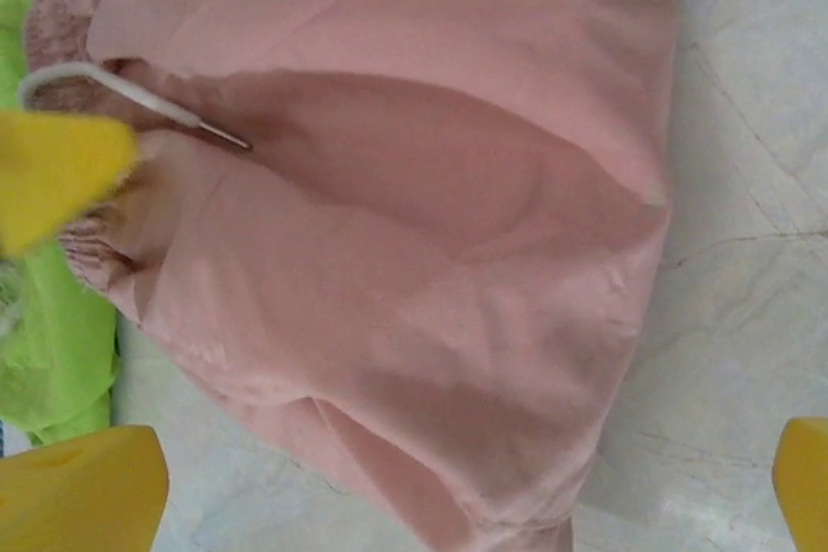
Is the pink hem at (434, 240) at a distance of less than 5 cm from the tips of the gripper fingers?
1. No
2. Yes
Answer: 1
